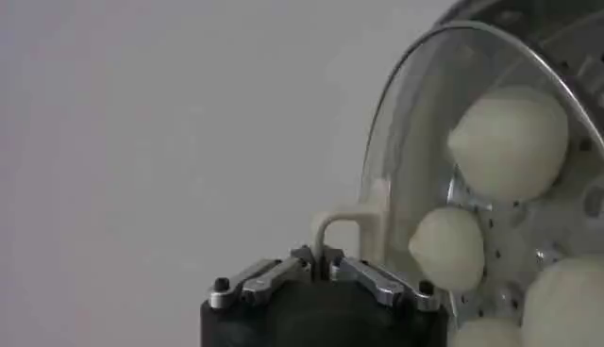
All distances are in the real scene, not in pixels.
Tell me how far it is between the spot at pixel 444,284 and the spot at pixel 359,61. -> Roughly 0.346 metres
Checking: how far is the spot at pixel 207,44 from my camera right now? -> Roughly 0.475 metres
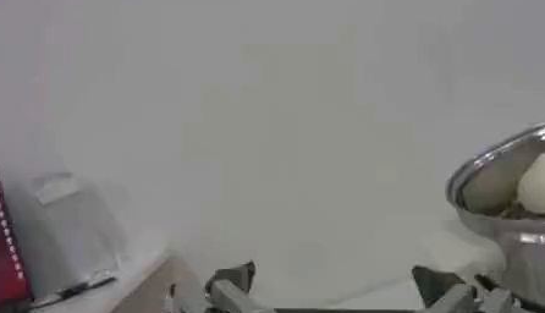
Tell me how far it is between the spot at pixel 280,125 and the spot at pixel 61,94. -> Roughly 0.410 metres
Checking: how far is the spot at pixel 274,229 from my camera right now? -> Roughly 0.738 metres
